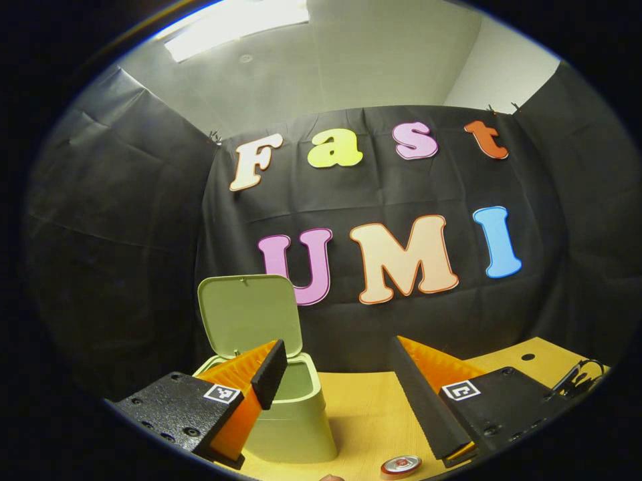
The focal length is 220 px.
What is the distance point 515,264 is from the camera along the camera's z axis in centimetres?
50.7

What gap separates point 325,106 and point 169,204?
5.707 feet

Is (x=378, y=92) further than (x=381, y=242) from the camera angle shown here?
Yes

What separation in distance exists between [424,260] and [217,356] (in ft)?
2.188

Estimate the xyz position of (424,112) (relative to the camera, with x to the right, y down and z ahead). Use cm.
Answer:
(46.5, -68.3, 73.8)

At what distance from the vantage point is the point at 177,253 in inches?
28.55

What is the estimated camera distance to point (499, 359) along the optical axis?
0.422 m

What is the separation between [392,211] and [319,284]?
38.7cm

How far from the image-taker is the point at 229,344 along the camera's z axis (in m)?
0.357

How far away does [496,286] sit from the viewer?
0.529 m

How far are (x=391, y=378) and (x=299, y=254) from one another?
603mm

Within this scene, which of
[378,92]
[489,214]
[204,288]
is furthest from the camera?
[378,92]

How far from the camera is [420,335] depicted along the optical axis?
60.9cm

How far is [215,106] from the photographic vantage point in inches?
58.52

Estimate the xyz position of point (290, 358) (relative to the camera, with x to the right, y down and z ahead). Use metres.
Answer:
(-0.066, 0.267, 0.366)

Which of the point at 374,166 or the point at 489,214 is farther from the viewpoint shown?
the point at 374,166

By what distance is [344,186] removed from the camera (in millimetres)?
777

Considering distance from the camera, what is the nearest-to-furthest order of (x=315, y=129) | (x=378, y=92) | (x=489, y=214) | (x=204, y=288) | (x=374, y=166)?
(x=204, y=288)
(x=489, y=214)
(x=374, y=166)
(x=315, y=129)
(x=378, y=92)

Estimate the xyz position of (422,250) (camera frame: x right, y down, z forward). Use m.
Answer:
(0.337, 0.036, 0.652)

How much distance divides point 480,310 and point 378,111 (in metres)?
1.044

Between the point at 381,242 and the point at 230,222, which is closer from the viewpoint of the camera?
the point at 381,242

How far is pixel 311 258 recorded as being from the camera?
751mm

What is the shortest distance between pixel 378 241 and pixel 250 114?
6.347 feet
